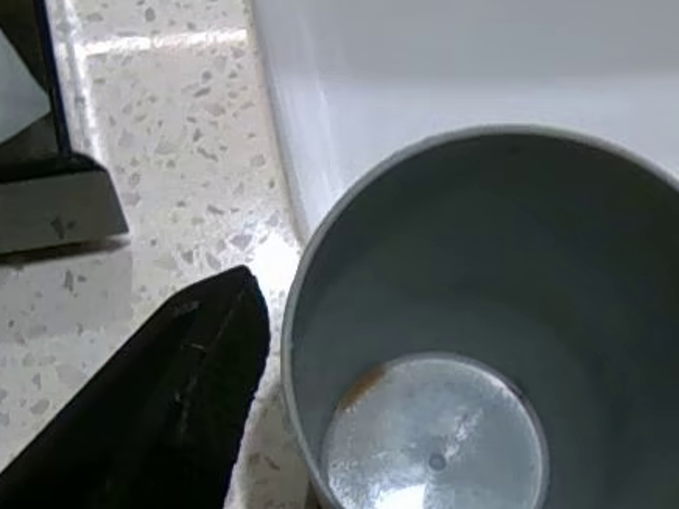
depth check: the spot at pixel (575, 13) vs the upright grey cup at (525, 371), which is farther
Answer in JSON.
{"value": "spot at pixel (575, 13)"}
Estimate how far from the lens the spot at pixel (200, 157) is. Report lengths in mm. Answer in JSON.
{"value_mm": 283}
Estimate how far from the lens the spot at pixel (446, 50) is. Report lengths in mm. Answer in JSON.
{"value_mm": 452}
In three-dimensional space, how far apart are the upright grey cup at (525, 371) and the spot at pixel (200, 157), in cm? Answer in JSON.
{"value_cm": 10.2}
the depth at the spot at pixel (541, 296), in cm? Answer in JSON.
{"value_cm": 22.0}
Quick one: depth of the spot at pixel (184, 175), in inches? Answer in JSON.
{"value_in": 11.1}
